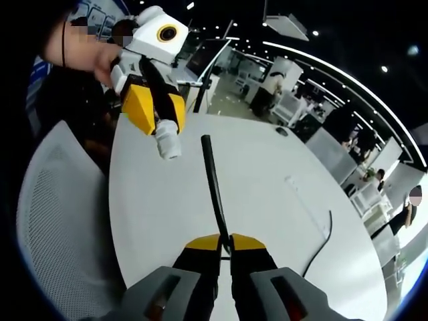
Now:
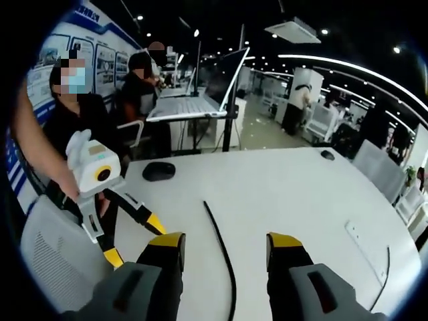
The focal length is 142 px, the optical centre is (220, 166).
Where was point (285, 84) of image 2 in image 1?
[263, 69]
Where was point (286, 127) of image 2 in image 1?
[254, 108]
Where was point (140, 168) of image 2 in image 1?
hidden
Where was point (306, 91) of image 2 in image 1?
[280, 78]
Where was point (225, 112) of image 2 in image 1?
[201, 83]
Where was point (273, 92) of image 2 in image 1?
[248, 74]
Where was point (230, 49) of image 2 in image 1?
[217, 27]
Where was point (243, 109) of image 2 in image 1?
[215, 84]
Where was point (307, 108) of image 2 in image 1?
[278, 94]
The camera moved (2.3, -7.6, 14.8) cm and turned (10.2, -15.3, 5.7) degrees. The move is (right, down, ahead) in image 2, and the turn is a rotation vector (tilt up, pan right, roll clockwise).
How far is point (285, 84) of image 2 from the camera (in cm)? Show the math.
Same point in image 1: (263, 69)
Lens distortion: too large to triangulate
Depth by eye ≈ 405.9 cm
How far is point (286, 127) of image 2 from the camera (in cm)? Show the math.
Same point in image 1: (254, 108)
Lens distortion: too large to triangulate
Depth by eye ≈ 323.2 cm
